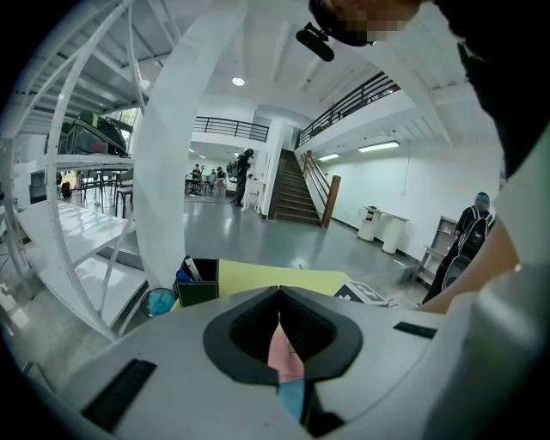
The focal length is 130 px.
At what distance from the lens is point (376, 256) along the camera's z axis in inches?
73.97

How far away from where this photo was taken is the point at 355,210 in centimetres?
340.0

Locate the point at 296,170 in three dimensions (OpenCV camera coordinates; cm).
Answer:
(70.8, -188.0, 442.3)

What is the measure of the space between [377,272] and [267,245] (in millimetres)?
1474

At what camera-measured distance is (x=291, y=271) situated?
1.624 feet

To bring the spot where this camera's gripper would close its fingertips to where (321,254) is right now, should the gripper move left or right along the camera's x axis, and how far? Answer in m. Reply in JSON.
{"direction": "right", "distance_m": 0.580}

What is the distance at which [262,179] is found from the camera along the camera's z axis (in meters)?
2.932

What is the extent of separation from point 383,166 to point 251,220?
135.02 inches

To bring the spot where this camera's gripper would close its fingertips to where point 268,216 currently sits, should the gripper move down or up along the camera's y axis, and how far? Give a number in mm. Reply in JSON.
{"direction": "up", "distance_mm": 178}

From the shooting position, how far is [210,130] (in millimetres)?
4528

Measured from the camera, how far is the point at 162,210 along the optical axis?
23.08 inches

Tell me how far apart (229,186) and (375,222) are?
448.4cm

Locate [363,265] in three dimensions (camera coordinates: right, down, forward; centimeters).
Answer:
(115.7, 57.1, 150.3)

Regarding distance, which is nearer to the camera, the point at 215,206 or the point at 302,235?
the point at 302,235

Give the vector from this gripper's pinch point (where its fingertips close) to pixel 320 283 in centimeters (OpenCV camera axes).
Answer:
(15.8, 17.4, 34.5)

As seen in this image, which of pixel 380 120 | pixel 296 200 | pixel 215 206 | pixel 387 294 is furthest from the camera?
pixel 296 200

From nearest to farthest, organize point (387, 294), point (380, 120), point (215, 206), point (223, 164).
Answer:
point (387, 294), point (380, 120), point (215, 206), point (223, 164)

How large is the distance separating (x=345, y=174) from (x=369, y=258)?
3022 mm

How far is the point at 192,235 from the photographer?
4.642ft

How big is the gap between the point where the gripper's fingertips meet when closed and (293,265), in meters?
1.263

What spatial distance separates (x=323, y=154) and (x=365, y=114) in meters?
2.522

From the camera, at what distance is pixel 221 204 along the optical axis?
9.957 ft

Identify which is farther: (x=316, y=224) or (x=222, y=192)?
(x=222, y=192)

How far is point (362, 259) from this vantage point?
1676mm

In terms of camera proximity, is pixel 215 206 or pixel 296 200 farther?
pixel 296 200

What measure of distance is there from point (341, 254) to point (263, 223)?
4.682 ft

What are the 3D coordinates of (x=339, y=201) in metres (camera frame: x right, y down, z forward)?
(2.054, -0.711, 3.989)
